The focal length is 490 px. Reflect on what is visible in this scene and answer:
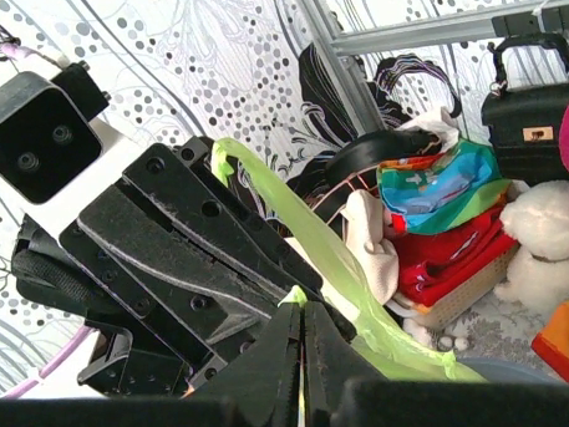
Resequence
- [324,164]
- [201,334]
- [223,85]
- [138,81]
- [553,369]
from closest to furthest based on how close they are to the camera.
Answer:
[201,334] < [553,369] < [138,81] < [223,85] < [324,164]

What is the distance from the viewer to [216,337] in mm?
176

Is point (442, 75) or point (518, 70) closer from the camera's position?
point (518, 70)

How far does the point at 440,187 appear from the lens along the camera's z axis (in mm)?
814

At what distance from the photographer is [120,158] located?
7.27 inches

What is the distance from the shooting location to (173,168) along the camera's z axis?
0.18m

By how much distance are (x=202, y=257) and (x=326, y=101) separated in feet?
2.85

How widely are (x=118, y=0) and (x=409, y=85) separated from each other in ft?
1.65

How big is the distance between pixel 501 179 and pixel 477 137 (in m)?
0.09

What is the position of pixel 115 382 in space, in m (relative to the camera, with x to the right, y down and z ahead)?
(-0.062, 0.062, 0.174)

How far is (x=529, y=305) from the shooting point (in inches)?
28.60

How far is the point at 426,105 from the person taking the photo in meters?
0.89

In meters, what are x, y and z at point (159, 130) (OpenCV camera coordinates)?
(-0.209, -0.139, 0.833)

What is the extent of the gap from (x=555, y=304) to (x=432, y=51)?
1.436 ft

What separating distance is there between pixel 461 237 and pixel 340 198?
21.6 cm

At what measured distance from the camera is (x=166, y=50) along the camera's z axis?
0.81 m

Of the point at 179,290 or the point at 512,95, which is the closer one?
the point at 179,290

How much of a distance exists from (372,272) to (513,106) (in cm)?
31.2

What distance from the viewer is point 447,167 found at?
2.749 ft

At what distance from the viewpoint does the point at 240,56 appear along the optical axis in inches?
34.74

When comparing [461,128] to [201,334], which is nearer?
[201,334]

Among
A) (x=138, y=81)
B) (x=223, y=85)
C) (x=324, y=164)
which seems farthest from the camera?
(x=324, y=164)

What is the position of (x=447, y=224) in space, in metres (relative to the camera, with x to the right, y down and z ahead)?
(0.269, 0.019, 0.790)
